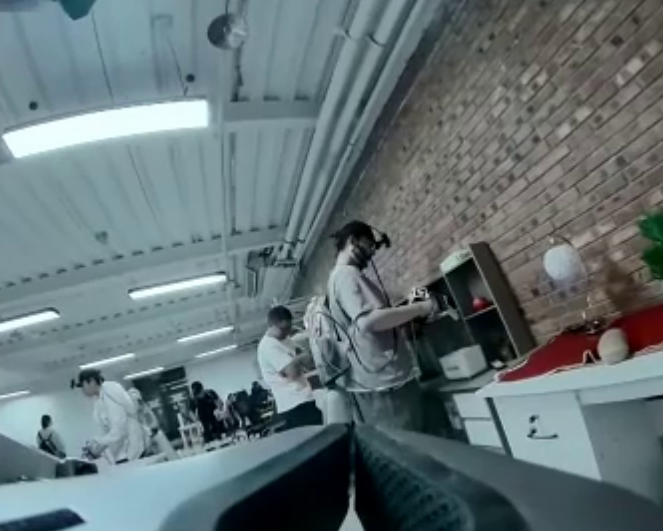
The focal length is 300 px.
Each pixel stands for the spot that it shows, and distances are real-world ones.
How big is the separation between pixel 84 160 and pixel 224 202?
4.439ft

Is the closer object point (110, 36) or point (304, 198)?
point (110, 36)

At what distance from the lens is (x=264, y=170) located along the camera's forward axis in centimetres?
286.4

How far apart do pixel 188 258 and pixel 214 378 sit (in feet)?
6.38

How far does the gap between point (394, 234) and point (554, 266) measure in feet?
4.54

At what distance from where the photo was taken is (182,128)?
165.4 centimetres

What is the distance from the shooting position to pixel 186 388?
436.4cm

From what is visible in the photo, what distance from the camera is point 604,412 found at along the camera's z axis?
0.62 meters

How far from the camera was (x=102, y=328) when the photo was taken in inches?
151.96

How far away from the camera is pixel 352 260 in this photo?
4.967 ft

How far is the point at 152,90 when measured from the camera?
1.68 metres

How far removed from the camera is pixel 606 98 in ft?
2.55

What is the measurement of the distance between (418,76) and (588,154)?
113.6 centimetres

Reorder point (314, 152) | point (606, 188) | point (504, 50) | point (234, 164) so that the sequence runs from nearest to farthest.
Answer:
point (606, 188) < point (504, 50) < point (314, 152) < point (234, 164)

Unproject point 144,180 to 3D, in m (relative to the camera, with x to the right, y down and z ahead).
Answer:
(-1.615, -0.735, 2.374)

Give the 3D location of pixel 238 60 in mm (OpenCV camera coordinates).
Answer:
(-618, -1334, 1741)

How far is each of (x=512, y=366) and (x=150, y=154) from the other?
276.5cm

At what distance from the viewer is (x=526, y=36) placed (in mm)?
980

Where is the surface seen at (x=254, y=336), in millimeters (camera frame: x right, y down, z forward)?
(-1167, 1067, 4462)

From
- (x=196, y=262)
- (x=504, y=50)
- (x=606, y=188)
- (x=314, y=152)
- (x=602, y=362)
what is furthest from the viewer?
(x=196, y=262)

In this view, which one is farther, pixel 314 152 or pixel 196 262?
pixel 196 262

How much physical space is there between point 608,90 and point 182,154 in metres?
2.71

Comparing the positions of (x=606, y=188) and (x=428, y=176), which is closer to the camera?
(x=606, y=188)
